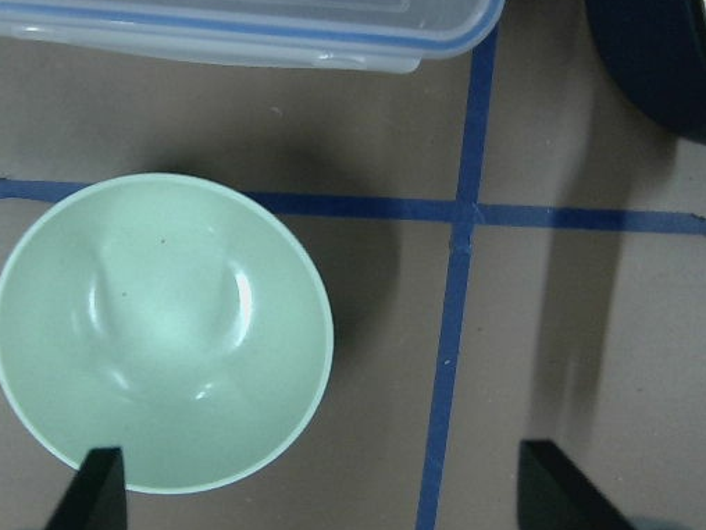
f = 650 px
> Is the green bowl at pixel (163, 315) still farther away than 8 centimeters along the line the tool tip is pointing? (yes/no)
yes
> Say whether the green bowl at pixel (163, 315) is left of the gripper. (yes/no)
yes
